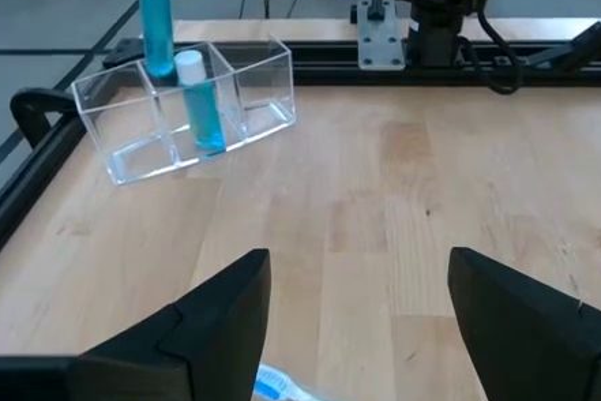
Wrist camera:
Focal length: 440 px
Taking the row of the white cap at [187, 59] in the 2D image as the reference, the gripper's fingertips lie below it.
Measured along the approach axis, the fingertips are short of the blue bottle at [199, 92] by 28 centimetres.
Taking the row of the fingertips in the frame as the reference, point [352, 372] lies below it.
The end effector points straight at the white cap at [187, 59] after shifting 12 centimetres left and 3 centimetres up.
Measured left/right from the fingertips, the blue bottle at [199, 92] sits 11 centimetres left.
